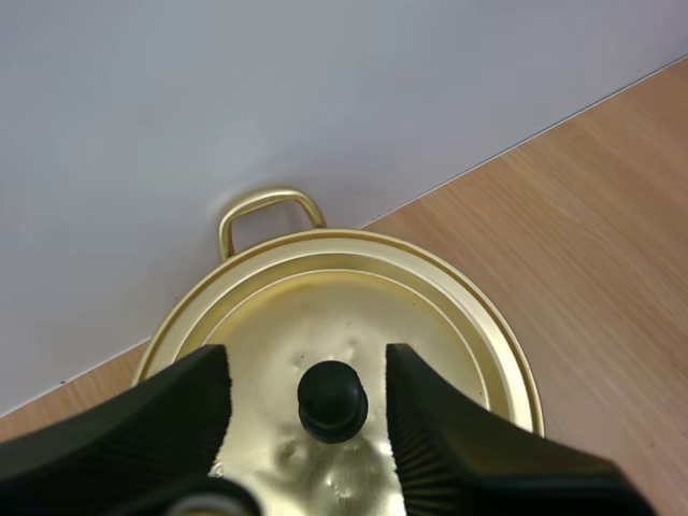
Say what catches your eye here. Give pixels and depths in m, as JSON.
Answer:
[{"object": "knob", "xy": [331, 401], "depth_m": 0.148}]

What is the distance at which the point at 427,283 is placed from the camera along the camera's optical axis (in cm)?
20.1

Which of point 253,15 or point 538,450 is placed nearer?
point 538,450

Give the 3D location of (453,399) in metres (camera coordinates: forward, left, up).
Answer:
(0.083, -0.020, -0.028)

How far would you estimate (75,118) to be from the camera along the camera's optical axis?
0.425 feet

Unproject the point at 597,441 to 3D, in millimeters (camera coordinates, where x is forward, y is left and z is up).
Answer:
(235, -139, -105)

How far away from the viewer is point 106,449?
0.067 meters

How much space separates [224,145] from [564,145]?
11.37 inches

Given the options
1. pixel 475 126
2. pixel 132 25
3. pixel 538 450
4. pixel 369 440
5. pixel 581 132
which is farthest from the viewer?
pixel 581 132

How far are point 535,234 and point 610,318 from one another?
7.3cm

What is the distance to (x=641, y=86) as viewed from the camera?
1.237ft

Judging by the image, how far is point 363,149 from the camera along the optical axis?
0.229 m

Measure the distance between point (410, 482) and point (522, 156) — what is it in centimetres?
30.7

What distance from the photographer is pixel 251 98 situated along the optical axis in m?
0.161

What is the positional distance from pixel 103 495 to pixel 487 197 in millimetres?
300

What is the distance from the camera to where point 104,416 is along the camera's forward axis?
75mm

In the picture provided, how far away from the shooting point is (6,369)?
0.209 meters

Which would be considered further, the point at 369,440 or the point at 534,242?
the point at 534,242
